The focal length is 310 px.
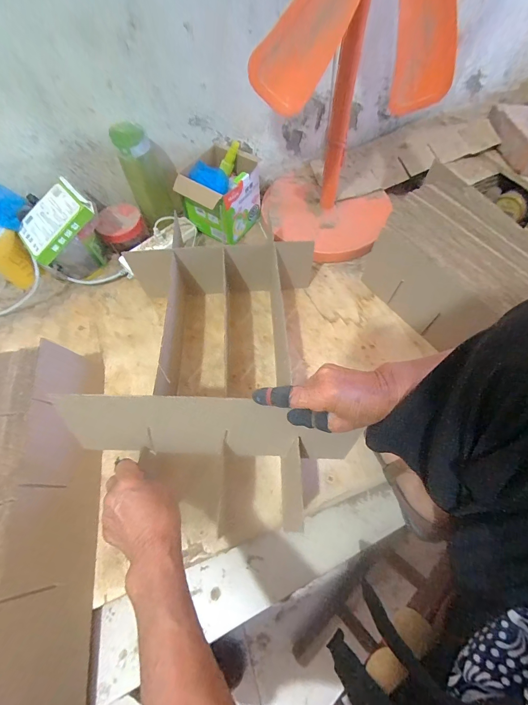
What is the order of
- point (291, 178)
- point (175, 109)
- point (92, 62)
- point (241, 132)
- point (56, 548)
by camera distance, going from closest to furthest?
point (56, 548), point (92, 62), point (175, 109), point (241, 132), point (291, 178)

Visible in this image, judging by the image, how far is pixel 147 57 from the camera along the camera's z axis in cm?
57.5

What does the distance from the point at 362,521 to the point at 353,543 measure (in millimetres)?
36

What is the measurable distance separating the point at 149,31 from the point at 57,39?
156mm

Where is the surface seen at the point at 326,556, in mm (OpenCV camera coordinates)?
(94, 307, 464)

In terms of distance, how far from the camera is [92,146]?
662mm

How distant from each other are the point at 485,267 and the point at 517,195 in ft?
1.198

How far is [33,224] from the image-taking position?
63.0 cm

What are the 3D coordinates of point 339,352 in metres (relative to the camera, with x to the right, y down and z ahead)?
(0.147, 0.000, 0.599)

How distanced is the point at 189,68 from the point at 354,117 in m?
0.403

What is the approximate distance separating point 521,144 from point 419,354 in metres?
0.544

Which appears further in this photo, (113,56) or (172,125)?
(172,125)

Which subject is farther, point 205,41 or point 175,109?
point 175,109

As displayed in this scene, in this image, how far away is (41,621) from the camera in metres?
0.368

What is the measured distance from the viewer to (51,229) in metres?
0.603

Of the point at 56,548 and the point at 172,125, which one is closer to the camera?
the point at 56,548

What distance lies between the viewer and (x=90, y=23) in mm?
524

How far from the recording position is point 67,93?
0.584 metres

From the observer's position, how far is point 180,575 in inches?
10.99

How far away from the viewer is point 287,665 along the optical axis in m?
0.577

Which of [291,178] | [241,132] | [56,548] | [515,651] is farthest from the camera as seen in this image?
[291,178]

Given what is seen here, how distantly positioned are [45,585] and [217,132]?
0.870 meters

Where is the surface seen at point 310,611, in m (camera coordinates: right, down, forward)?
(0.094, 0.520, 0.618)
